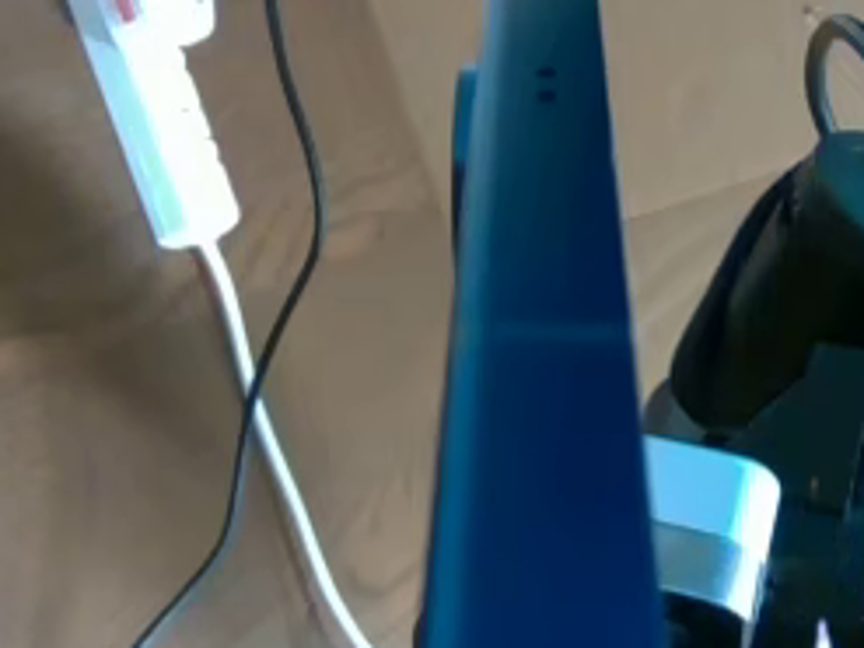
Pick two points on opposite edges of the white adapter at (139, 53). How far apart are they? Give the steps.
Real size ≈ 6.5 cm
Endpoints: (95, 70), (210, 27)
Size in the image = √((210 - 95)² + (70 - 27)²) = 123 px
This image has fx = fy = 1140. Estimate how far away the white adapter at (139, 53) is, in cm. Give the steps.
Depth = focal length × real size / size in the image = 1140 × 6.5 / 123 = 60.2 cm
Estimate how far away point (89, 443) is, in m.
0.519
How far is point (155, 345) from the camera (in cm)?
58.8
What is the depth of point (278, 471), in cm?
65.0
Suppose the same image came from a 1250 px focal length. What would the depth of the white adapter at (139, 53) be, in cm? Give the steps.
Depth = focal length × real size / size in the image = 1250 × 6.5 / 123 = 66.1 cm
